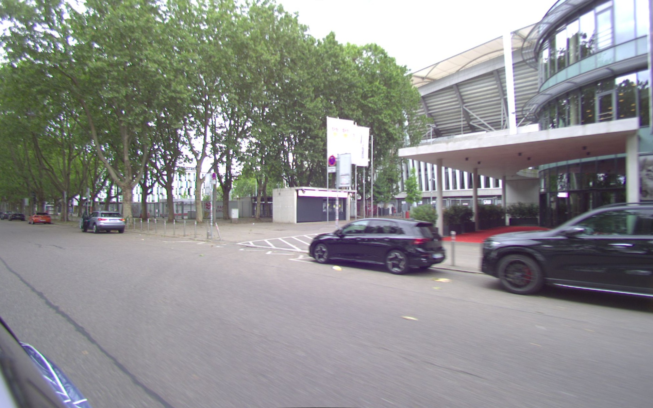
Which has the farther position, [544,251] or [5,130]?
[5,130]

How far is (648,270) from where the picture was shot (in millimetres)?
5459

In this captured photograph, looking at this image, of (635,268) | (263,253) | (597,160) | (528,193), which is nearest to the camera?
(635,268)

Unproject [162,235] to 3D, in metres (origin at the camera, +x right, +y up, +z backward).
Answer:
(-11.22, -2.22, -23.95)

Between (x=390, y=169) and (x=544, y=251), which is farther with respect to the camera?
(x=390, y=169)

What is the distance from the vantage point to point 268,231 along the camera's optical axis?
84.0 ft

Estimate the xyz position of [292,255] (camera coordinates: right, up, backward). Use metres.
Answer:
(-1.11, -1.94, -12.88)

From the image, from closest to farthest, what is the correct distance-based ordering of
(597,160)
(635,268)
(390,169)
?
1. (635,268)
2. (597,160)
3. (390,169)

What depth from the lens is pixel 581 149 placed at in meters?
15.7

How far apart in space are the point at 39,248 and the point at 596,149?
82.0 feet

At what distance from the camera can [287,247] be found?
50.7 feet

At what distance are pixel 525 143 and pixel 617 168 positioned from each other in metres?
14.5

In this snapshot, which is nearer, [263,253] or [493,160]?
[263,253]

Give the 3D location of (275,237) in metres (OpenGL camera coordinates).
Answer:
(-2.73, -2.02, -20.04)

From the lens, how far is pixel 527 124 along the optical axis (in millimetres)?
65353

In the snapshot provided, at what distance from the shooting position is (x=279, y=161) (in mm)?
39916

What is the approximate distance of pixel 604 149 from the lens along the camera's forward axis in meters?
15.7

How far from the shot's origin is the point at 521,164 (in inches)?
814

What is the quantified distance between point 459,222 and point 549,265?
15.2 m

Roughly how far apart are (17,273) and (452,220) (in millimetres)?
18690

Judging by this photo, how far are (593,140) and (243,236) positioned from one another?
18.2 metres

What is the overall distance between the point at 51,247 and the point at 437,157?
18.5 m

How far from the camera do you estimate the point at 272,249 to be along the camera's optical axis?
49.1 feet
